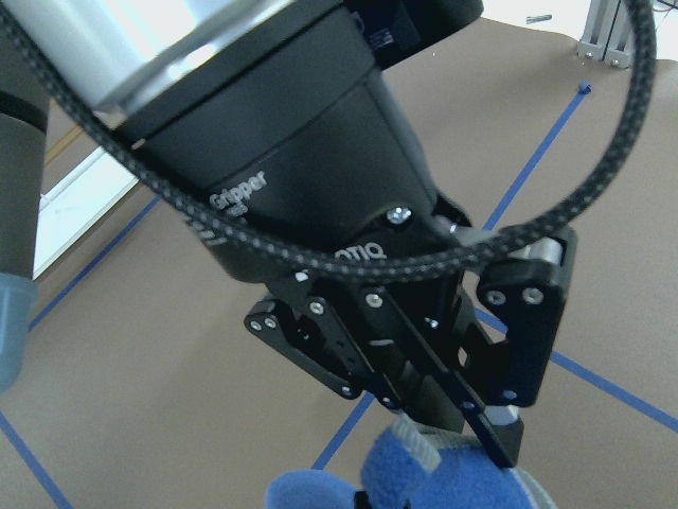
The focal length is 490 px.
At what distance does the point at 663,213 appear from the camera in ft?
1.655

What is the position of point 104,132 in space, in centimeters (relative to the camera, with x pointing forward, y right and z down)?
(11.9, -5.7, -2.9)

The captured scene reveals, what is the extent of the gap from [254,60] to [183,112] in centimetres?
2.0

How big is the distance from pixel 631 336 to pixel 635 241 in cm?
10.4

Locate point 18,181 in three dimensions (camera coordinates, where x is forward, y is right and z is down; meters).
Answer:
(0.184, -0.121, -0.027)

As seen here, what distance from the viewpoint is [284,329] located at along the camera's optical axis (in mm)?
178

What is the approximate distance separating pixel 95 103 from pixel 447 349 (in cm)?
11.9

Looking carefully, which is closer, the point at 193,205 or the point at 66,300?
the point at 193,205

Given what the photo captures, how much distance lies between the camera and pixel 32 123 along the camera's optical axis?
0.192 metres

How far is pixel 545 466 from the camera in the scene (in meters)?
0.417

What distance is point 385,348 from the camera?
163 mm

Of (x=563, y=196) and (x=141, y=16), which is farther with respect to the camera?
(x=563, y=196)

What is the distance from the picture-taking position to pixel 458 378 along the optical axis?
0.520 ft

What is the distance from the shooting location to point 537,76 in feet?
2.070

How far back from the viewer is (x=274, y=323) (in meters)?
0.176

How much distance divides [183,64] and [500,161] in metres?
0.526

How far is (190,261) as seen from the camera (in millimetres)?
608

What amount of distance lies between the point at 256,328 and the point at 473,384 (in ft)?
0.259

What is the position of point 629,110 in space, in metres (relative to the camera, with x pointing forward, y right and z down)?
(0.115, 0.068, -0.034)

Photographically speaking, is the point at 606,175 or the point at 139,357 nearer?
the point at 606,175

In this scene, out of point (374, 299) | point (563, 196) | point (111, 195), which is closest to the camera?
point (374, 299)

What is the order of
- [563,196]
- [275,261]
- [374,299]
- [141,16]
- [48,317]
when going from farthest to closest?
[48,317] → [563,196] → [374,299] → [275,261] → [141,16]

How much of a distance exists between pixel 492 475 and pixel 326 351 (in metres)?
0.072
